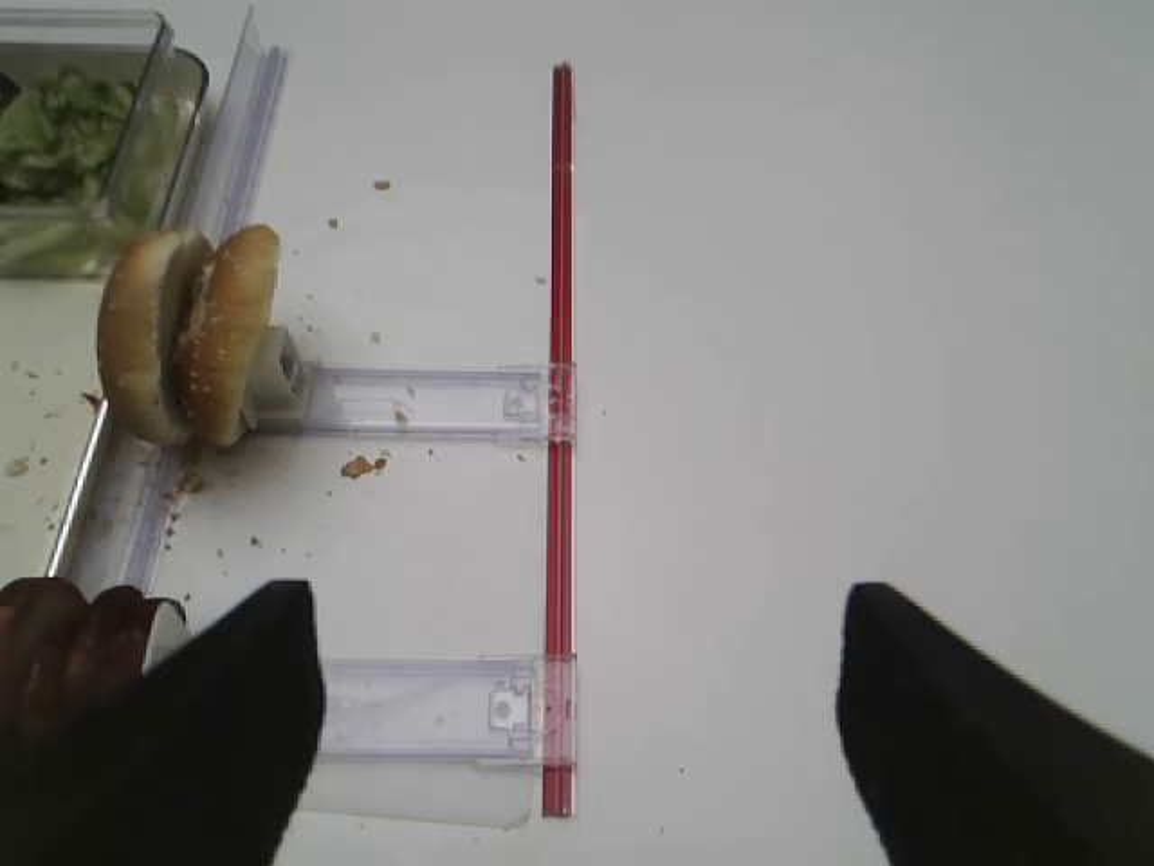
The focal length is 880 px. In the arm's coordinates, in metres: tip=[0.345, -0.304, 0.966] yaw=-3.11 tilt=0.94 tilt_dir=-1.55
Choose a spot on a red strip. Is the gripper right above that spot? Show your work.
Red strip: pixel (559, 572)
Going straight down, the gripper lands at: (563, 842)
Error right in the picture: about -0.003 m
Error up in the picture: about 0.098 m
Picture right, in the arm's axes = (cos(yaw), sin(yaw)) = (cos(-3.11), sin(-3.11)) = (-1.000, -0.032)
Picture up, in the arm's axes = (-sin(yaw), cos(yaw)) = (0.032, -1.000)
Move = error right * picture right + error up * picture up = -0.003 * (-1.000, -0.032) + 0.098 * (0.032, -1.000) = (0.006, -0.098) m
Target = tip + move = (0.345, -0.304) + (0.006, -0.098) = (0.351, -0.402) m
Distance to move = sqrt(0.006^2 + (-0.098)^2) = 0.098 m
Lined up (within 0.02 m)? 0.098 >= 0.02, so no
